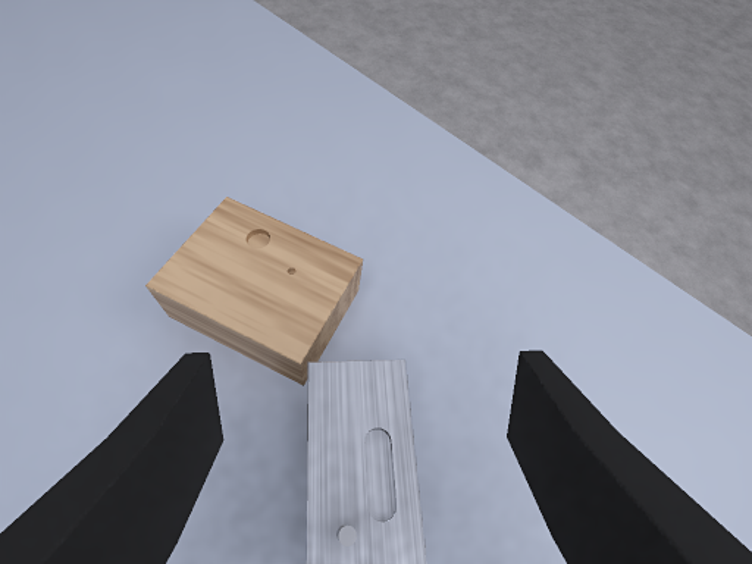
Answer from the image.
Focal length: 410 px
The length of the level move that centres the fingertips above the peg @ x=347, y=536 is 3 cm.
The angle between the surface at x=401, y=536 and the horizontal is 0°.
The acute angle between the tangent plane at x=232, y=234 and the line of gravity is 90°.
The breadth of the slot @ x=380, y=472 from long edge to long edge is 1 cm.
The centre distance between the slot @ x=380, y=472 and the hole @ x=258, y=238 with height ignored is 13 cm.
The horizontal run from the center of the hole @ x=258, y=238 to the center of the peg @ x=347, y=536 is 15 cm.
